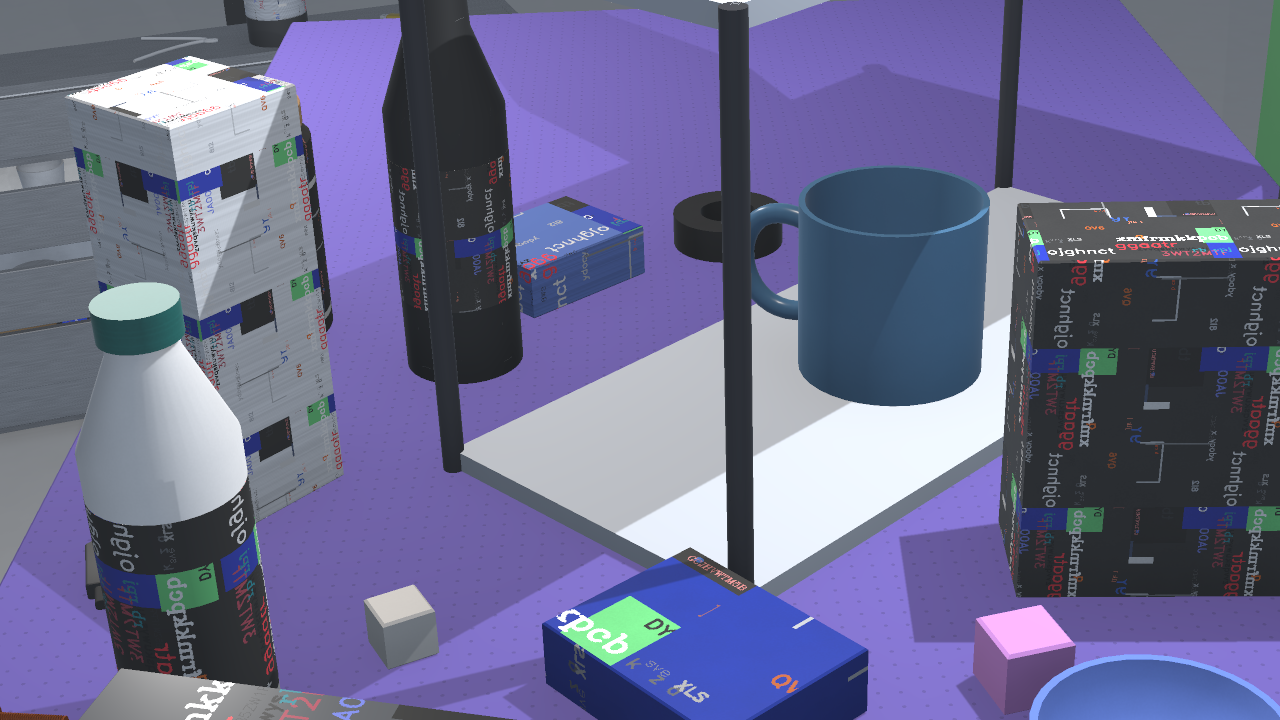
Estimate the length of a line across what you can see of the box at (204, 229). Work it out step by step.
Real size ≈ 20.4 cm
Edge pixels: (174, 61), (258, 521)
Size in pixels = √((258 - 174)² + (521 - 61)²) = 468 px
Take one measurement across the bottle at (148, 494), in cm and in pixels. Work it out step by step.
Real size ≈ 5.5 cm
Edge pixels: (85, 505), (248, 479)
Size in pixels = √((248 - 85)² + (505 - 479)²) = 165 px
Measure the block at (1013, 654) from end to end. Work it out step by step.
Real size ≈ 3.6 cm
Edge pixels: (981, 682), (1054, 620)
Size in pixels = √((1054 - 981)² + (682 - 620)²) = 96 px
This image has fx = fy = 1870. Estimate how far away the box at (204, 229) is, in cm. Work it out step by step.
Distance = focal length · real size / size in pixels = 1870 · 20.4 / 468 = 81.5 cm
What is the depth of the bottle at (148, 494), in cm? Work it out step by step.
Distance = focal length · real size / size in pixels = 1870 · 5.5 / 165 = 62.3 cm
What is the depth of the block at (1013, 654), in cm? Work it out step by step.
Distance = focal length · real size / size in pixels = 1870 · 3.6 / 96 = 70.1 cm
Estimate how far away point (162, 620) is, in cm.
65.4
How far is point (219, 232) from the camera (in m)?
0.775
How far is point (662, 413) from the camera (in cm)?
89.4
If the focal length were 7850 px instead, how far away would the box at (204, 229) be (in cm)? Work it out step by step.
Distance = focal length · real size / size in pixels = 7850 · 20.4 / 468 = 342.2 cm
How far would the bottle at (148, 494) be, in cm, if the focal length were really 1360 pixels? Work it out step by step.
Distance = focal length · real size / size in pixels = 1360 · 5.5 / 165 = 45.3 cm
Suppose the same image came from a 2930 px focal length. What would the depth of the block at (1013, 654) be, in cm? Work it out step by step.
Distance = focal length · real size / size in pixels = 2930 · 3.6 / 96 = 109.9 cm
